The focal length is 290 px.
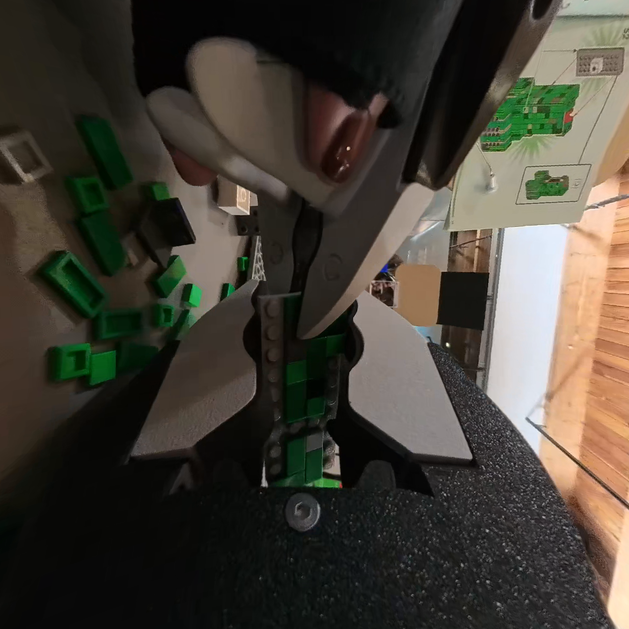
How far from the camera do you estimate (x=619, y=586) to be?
257.8 centimetres

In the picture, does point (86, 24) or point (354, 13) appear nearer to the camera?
point (354, 13)

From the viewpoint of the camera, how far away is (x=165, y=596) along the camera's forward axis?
0.040 metres

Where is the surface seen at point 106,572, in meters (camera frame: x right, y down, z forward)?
(-0.030, 0.037, 0.042)

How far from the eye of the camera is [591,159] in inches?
13.61

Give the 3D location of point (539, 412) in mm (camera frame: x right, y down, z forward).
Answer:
(2724, 1185, 3672)

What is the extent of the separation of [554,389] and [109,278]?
4.623 metres

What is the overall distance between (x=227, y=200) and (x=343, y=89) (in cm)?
9.7

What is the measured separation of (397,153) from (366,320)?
53mm

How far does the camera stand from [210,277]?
137 mm

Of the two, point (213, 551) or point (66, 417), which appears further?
point (66, 417)

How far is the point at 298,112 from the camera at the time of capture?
5.6cm

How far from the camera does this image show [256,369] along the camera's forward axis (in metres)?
0.081

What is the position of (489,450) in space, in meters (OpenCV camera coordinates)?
(0.037, 0.029, 0.065)

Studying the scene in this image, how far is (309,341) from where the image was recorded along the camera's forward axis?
4.03 inches

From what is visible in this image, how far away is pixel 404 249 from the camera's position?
3.762m

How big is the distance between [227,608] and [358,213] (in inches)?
3.11

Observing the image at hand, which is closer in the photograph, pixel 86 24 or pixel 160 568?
pixel 160 568

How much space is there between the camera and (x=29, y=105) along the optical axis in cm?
5.9

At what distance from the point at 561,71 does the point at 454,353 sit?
13.066 ft

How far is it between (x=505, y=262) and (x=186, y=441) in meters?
4.215
